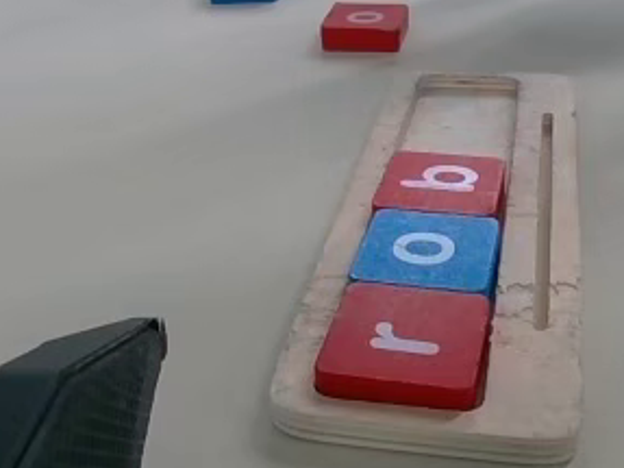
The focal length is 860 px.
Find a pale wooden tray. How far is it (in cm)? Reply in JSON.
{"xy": [516, 116], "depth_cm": 25.1}
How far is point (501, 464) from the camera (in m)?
0.161
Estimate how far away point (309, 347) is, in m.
0.170
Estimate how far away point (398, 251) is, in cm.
18.5
